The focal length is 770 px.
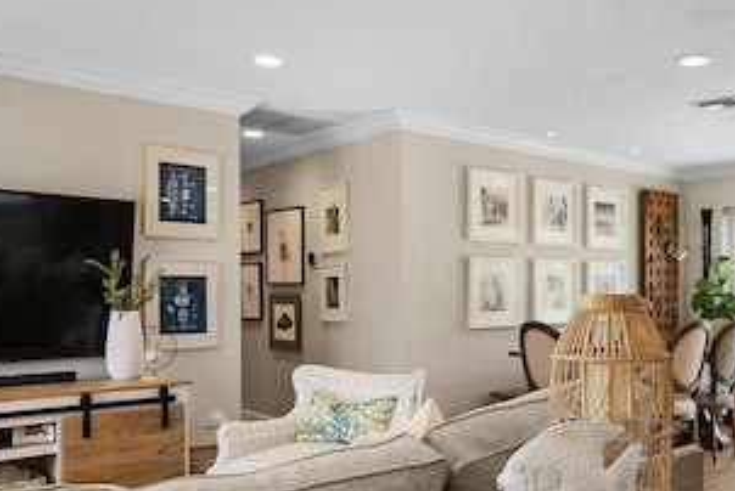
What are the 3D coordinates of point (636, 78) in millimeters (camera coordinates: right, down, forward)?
(1516, -944, 4219)

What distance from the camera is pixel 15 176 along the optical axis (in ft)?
14.3

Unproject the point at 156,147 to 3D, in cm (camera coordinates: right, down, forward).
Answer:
(-113, -53, 472)

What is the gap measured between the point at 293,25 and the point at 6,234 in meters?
1.78

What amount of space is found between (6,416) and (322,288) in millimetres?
2574

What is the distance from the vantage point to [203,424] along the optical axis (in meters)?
4.73

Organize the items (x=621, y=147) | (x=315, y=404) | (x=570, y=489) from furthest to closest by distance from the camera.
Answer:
(x=621, y=147) → (x=315, y=404) → (x=570, y=489)

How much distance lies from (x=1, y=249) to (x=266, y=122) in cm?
206

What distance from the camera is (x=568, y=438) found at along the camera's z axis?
1233mm

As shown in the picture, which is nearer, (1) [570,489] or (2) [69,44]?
(1) [570,489]

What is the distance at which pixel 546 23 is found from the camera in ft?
11.3

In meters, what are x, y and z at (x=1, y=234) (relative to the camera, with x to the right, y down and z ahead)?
(-1.73, -0.03, 4.22)

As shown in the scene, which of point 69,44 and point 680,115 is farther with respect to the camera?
point 680,115

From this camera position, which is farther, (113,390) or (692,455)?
(113,390)

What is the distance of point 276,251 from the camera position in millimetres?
6532

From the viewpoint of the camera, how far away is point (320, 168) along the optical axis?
6113 millimetres

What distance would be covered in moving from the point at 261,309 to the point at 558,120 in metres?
2.93

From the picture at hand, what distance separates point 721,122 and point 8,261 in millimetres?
4393

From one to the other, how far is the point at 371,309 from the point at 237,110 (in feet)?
5.07

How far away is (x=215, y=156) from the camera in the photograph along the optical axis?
4.92 metres

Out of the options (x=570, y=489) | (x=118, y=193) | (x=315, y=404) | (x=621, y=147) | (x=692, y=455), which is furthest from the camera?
(x=621, y=147)

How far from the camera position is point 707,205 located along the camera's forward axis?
7.06 meters

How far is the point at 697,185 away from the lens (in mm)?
7172
